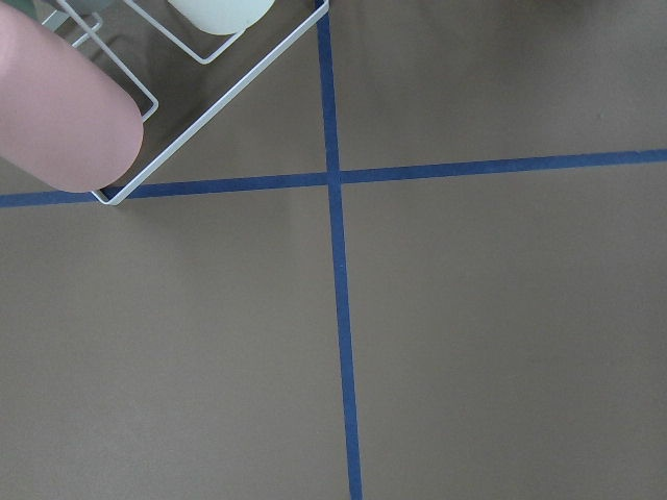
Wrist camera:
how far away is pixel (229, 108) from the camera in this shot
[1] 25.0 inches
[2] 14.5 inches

[2] 14.5 inches

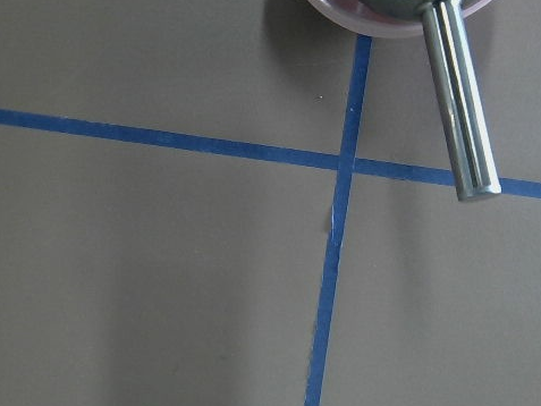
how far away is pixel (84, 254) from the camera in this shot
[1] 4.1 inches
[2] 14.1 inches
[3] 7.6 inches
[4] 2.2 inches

[2] 14.1 inches

